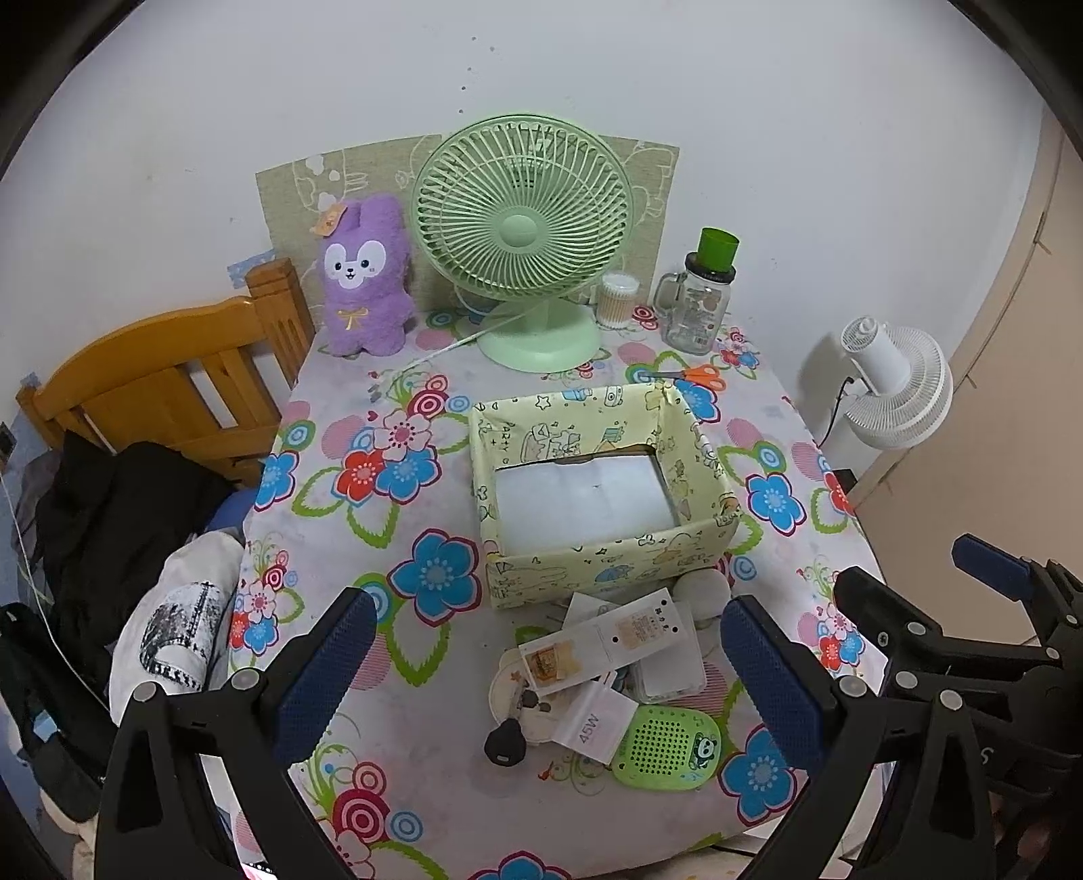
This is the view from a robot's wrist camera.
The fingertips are 0.224 metres off the work surface.
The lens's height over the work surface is 0.349 metres.
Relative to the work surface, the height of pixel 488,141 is 0.296 metres.
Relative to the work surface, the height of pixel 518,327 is 0.024 metres.
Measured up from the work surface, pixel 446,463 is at 0.000 metres.
